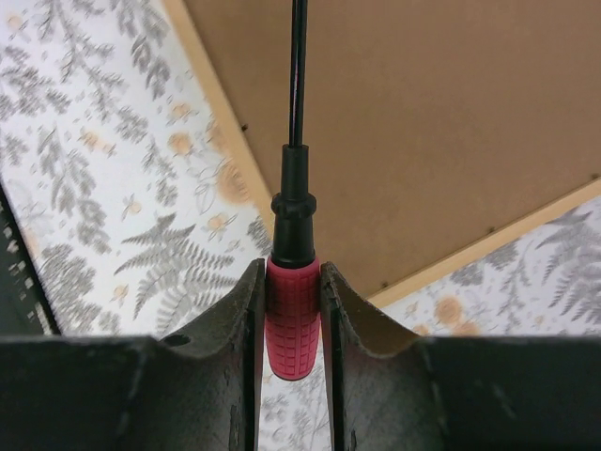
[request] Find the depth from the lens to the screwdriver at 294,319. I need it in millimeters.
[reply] 136 mm.
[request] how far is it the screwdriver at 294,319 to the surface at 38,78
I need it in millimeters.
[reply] 288 mm.
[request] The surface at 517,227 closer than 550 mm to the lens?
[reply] Yes.
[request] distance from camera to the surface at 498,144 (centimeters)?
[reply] 35.7 cm.
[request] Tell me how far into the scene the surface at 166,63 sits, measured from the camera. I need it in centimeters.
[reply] 29.7 cm.
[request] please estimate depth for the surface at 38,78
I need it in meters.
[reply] 0.281 m.
